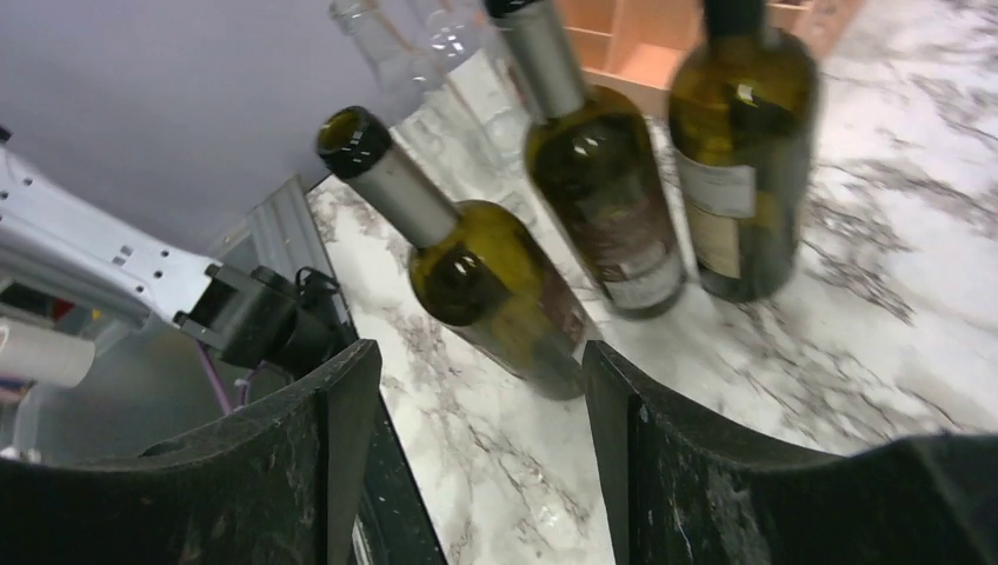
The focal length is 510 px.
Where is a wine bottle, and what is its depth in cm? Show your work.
Position in the image: (587, 150)
Endpoints: (526, 169), (648, 137)
Size in pixels = √((648 - 526)² + (169 - 137)²) = 126 px
Real size ≈ 6.6 cm
Depth = focal length · real size / size in pixels = 510 · 6.6 / 126 = 26.7 cm
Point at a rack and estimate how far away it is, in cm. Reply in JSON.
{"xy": [636, 35], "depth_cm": 50.8}
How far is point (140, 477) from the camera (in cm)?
5.0
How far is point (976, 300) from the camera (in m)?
0.333
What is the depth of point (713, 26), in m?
0.214
